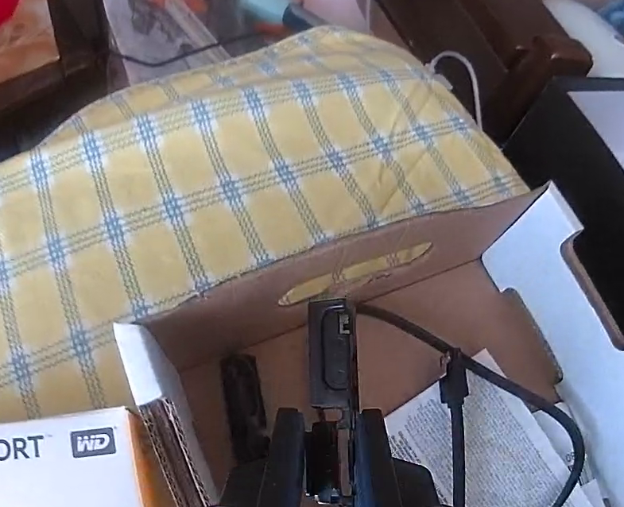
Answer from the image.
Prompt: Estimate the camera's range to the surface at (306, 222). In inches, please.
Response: It's about 9.2 inches away.

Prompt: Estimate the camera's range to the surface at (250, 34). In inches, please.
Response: It's about 20.5 inches away.

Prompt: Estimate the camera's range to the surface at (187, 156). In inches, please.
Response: It's about 9.4 inches away.

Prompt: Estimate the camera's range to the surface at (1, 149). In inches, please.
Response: It's about 20.3 inches away.

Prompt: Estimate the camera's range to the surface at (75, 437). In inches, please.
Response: It's about 5.3 inches away.

